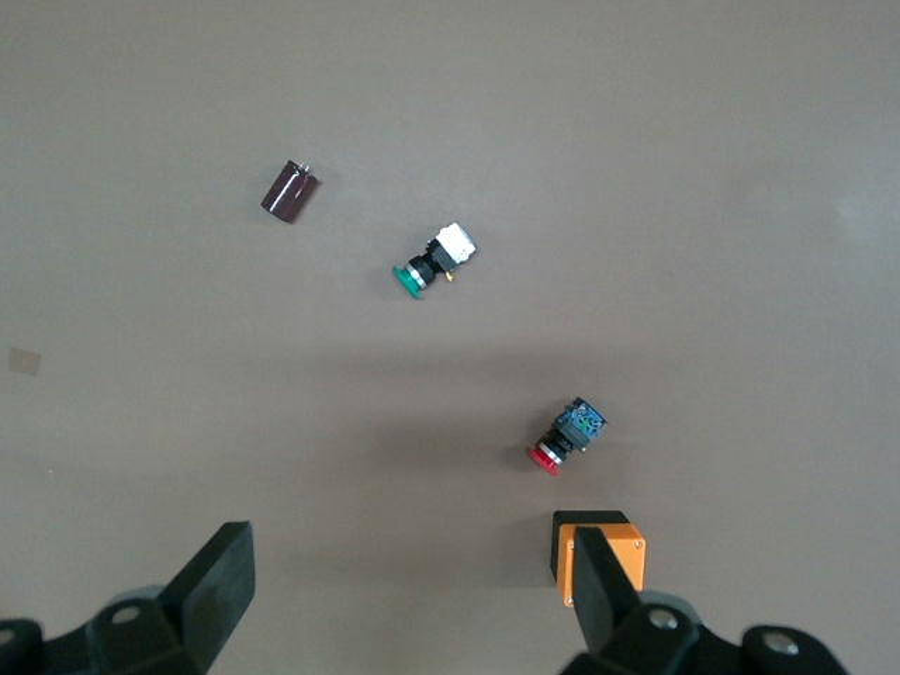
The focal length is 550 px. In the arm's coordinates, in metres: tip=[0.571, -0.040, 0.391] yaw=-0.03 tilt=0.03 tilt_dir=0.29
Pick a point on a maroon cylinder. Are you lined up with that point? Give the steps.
Maroon cylinder: pixel (296, 183)
Spot straight below the gripper: (427, 357)
Error right in the picture ≈ -0.119 m
Error up in the picture ≈ 0.170 m
Picture right, in the arm's axes = (cos(yaw), sin(yaw)) = (cos(-0.03), sin(-0.03)) = (1.000, -0.030)
Picture up, in the arm's axes = (-sin(yaw), cos(yaw)) = (0.030, 1.000)
Move = error right · picture right + error up · picture up = -0.119 · (1.000, -0.030) + 0.170 · (0.030, 1.000) = (-0.114, 0.174) m
New position = tip + move = (0.571, -0.040) + (-0.114, 0.174) = (0.457, 0.134) m
Distance to move = √((-0.114)² + 0.174²) = 0.208 m
Lined up (within 0.02 m)? 0.208 ≥ 0.02, so no
